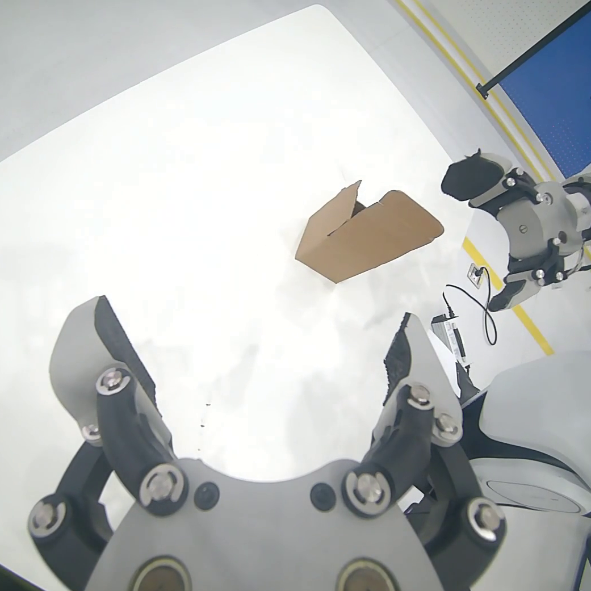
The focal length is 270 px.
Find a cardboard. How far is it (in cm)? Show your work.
Location: (346, 240)
Edge pixels: (344, 188), (379, 265)
Size in pixels = sqrt((379 - 344)^2 + (265 - 188)^2) = 85 px
Actual size ≈ 10.8 cm
Depth = focal length * actual size / size in pixels = 270 * 10.8 / 85 = 34.3 cm
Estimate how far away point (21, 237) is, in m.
0.257
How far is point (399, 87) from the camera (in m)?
1.712
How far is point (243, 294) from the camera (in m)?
0.352
